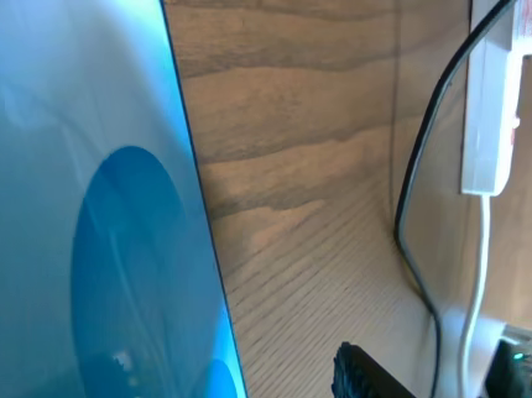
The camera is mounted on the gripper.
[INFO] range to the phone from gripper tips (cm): 4.5
